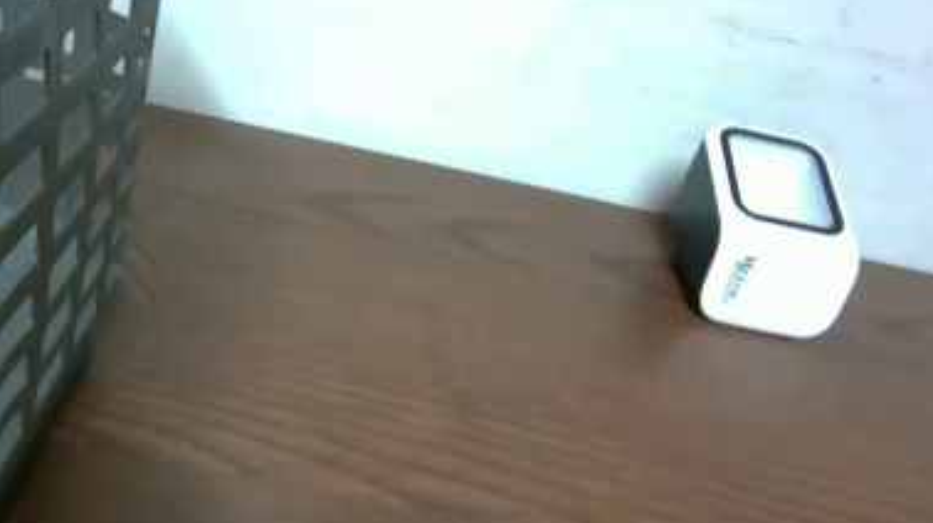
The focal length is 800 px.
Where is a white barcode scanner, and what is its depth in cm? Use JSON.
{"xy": [766, 245], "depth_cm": 46.0}
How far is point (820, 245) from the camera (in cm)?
46.0
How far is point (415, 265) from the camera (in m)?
0.478
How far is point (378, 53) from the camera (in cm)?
55.7
